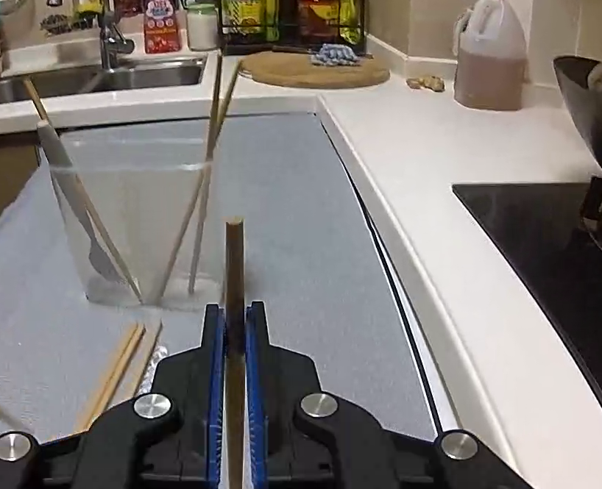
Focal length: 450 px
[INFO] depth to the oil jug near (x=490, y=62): 769 mm.
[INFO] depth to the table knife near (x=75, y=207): 366 mm.
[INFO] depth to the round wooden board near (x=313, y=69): 944 mm.
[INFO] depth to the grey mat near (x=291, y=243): 520 mm.
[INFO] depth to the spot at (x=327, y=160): 692 mm.
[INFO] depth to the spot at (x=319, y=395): 85 mm.
